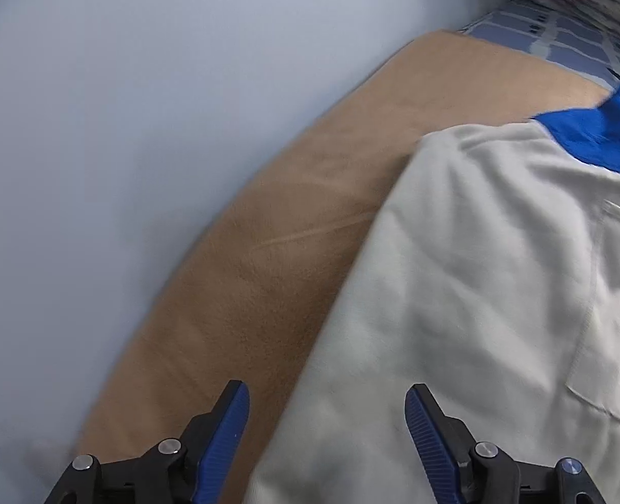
From the look of it, the tan blanket at (269, 266) is 20.8 cm from the camera.
The point at (313, 291) appears at a camera distance of 18.9 cm.
In camera coordinates, the point at (351, 318) has a depth of 15.9 cm.
The camera's distance to the point at (317, 325) comes out to 17.7 cm.
Of the point at (452, 499) and the point at (426, 66), the one sitting further away is the point at (426, 66).
The point at (90, 285) has a depth from the camera of 19.7 cm.
The actual distance between the point at (90, 285) and the tan blanket at (269, 266) is close to 14.2 cm.
